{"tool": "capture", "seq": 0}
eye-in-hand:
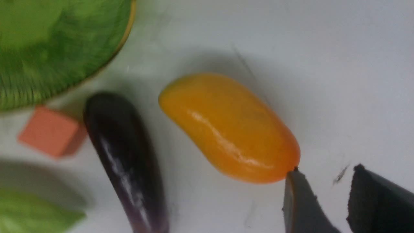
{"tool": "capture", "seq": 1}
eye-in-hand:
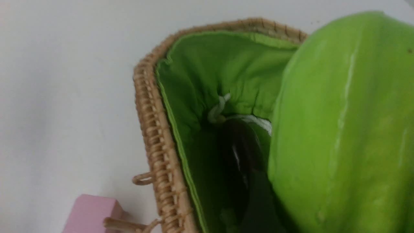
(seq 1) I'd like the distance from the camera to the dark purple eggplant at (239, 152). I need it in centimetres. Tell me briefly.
Around 29.3 centimeters.
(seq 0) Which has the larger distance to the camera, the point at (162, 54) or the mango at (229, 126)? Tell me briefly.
The more distant is the point at (162, 54).
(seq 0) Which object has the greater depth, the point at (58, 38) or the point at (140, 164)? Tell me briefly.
The point at (58, 38) is the more distant one.
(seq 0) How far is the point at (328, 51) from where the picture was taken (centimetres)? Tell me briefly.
Roughly 27.7 centimeters.
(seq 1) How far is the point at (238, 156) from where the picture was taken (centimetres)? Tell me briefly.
That's 29.1 centimeters.
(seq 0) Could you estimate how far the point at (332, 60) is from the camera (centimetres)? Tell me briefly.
Close to 27.6 centimeters.
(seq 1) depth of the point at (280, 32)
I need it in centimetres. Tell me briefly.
Roughly 27.3 centimeters.
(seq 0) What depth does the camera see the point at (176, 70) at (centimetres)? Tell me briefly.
It's about 27.5 centimeters away.
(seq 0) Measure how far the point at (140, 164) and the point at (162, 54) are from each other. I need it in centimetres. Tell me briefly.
approx 10.7 centimeters
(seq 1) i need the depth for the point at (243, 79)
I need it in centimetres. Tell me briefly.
It's 31.6 centimeters away.
